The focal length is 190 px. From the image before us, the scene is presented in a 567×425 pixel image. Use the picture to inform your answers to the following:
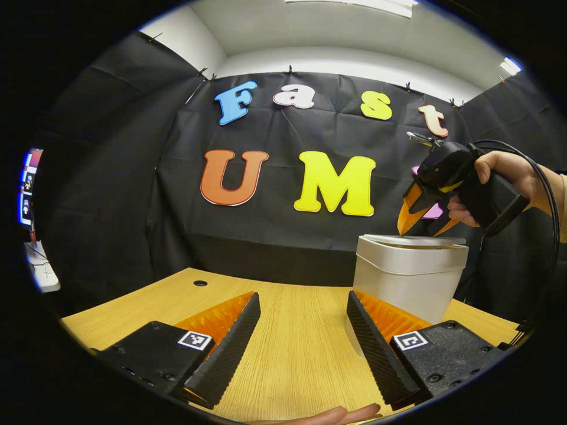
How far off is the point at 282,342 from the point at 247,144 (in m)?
0.824

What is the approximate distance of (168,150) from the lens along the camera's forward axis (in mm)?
769

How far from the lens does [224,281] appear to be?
2.173 feet

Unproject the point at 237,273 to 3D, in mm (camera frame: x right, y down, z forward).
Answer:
(-198, 279, 730)

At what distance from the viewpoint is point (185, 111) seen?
795 mm

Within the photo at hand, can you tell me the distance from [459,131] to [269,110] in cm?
114.8

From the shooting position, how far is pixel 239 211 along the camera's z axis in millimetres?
754

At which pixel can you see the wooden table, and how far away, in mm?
(293, 349), 303 mm

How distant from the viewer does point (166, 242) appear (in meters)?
0.732

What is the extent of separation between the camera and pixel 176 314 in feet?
1.202

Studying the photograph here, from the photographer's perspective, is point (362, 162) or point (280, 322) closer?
point (280, 322)

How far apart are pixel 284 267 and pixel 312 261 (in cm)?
11.6

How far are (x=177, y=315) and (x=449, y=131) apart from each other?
1.580 m

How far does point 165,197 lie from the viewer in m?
0.751

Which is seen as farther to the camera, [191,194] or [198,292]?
[191,194]

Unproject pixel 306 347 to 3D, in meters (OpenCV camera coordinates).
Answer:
(0.036, 0.332, 0.311)

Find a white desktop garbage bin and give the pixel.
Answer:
(408,277)

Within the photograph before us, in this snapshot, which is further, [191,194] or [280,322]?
[191,194]

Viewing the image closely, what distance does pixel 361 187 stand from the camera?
76.4cm
